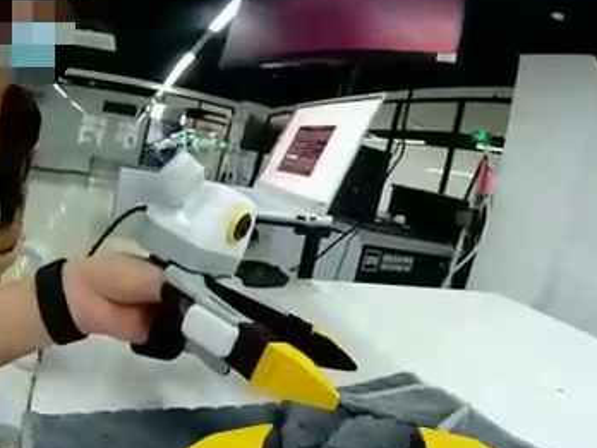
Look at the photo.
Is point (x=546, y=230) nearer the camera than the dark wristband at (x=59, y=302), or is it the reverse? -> The dark wristband at (x=59, y=302)
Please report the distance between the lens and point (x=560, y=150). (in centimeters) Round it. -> About 216 cm
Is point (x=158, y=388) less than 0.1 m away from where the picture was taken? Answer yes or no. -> No
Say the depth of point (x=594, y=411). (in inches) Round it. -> About 12 in
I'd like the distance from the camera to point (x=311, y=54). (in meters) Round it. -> About 0.66 m
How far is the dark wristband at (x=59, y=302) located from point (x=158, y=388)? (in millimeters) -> About 105 mm
